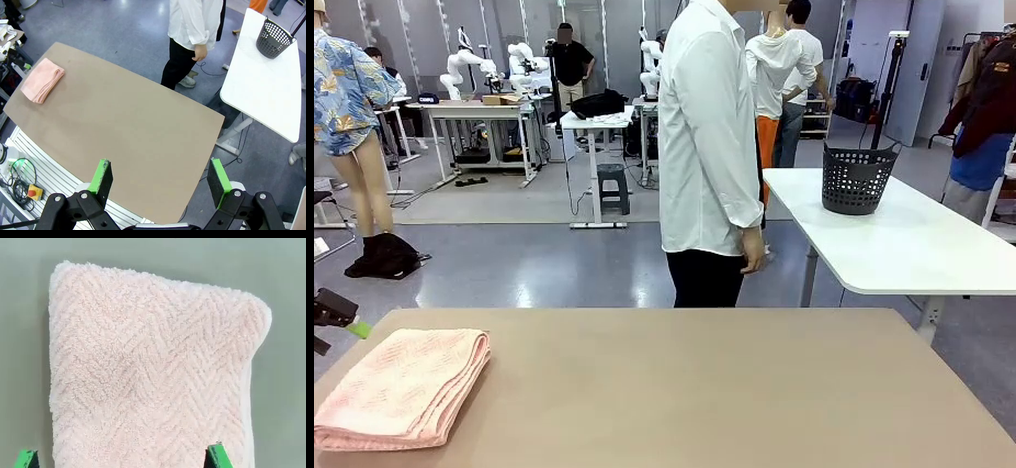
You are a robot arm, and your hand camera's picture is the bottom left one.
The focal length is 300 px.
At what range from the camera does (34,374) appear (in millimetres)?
231

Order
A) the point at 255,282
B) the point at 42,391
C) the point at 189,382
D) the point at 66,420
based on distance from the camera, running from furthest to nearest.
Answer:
1. the point at 255,282
2. the point at 189,382
3. the point at 42,391
4. the point at 66,420

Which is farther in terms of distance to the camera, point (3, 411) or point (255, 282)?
point (255, 282)

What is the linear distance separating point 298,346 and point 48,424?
1.247 feet

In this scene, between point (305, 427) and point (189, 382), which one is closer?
point (189, 382)

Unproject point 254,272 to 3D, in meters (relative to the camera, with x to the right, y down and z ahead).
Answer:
(0.139, -0.111, 0.379)

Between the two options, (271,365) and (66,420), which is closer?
(66,420)

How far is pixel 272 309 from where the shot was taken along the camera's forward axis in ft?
1.297

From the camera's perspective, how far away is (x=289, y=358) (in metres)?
0.413

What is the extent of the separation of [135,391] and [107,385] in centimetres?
2.5

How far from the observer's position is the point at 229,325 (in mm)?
272

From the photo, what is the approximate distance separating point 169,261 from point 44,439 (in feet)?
0.709

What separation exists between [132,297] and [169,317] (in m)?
0.036

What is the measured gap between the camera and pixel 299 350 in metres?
0.429

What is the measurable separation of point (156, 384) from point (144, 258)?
13.0 cm

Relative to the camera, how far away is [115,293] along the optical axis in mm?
225

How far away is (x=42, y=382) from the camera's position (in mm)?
235

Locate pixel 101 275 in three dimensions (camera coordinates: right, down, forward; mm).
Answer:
(-39, -60, 220)

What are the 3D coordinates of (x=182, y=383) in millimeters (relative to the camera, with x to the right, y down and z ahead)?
(26, 27, 259)

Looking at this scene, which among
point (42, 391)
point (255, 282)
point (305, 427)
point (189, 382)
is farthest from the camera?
point (305, 427)

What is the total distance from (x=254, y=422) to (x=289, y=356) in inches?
4.81

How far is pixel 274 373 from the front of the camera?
0.391 m

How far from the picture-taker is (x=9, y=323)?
222mm
